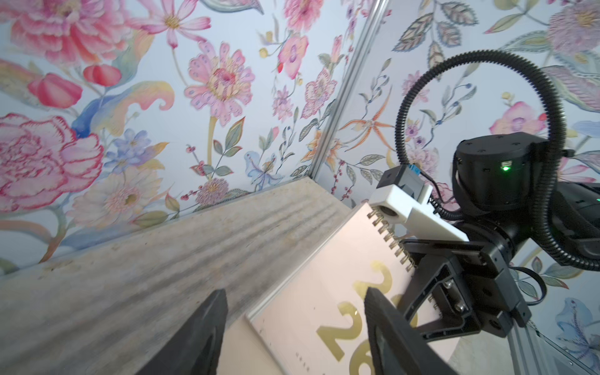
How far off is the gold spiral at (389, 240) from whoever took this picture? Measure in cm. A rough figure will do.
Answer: It's about 19 cm away.
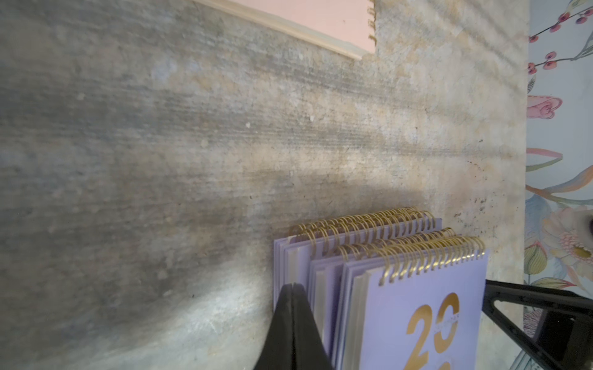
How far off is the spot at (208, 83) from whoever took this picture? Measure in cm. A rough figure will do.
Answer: It's about 11 cm away.
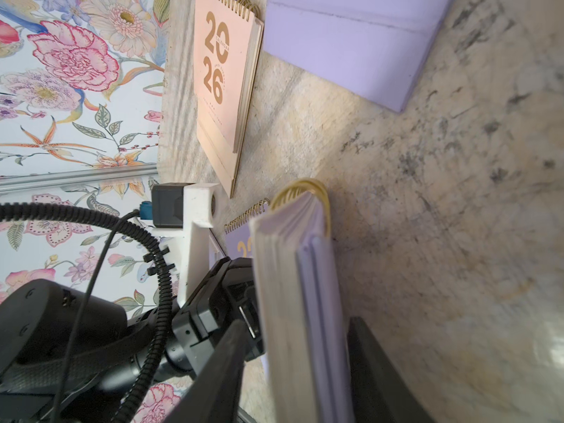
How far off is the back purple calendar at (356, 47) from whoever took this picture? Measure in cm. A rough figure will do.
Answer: It's about 14 cm away.
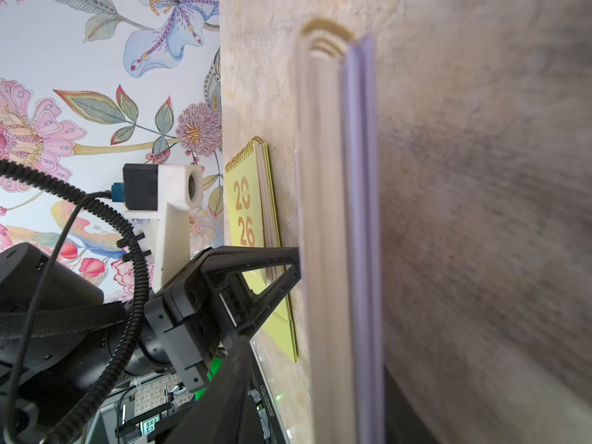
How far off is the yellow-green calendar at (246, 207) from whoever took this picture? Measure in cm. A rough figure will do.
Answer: It's about 29 cm away.
